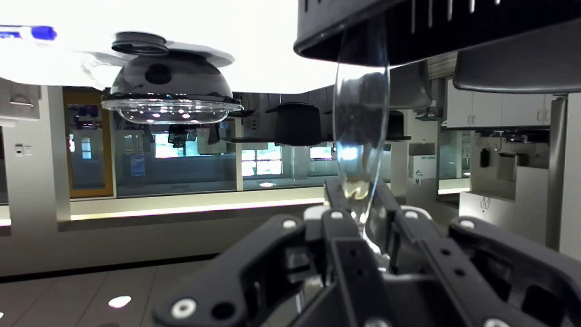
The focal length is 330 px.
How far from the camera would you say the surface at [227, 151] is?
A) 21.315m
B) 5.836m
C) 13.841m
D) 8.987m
B)
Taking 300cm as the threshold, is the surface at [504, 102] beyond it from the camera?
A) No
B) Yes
B)
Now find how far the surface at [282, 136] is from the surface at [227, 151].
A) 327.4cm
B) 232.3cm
A)
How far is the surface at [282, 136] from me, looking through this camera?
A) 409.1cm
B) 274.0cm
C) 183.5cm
B)
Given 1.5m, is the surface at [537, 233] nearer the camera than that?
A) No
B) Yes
A)
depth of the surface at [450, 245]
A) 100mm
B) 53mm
A)
